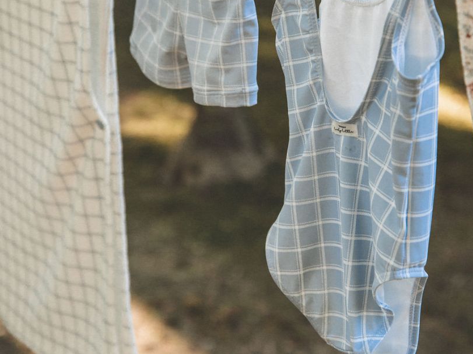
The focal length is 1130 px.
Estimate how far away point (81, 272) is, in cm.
125.3
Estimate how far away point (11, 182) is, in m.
1.338
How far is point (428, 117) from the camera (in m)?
0.899
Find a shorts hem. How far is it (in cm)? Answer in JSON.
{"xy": [227, 98], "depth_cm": 105.3}
